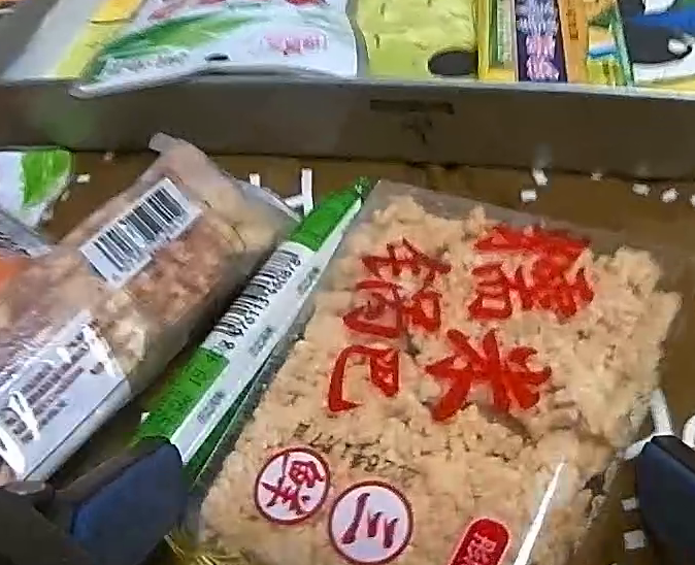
Input: Can you tell if point (625, 507) is closer to the camera than point (210, 374)?
Output: Yes.
Input: Pick the nearer of point (152, 298) and point (342, 473).
Output: Point (342, 473).
Input: Measure the straight-line distance from point (152, 298) to point (522, 477). Report lengths in meters.
Output: 0.095 meters.
Input: At what distance from the camera does point (522, 477) appear, in meters?
Output: 0.135 meters.
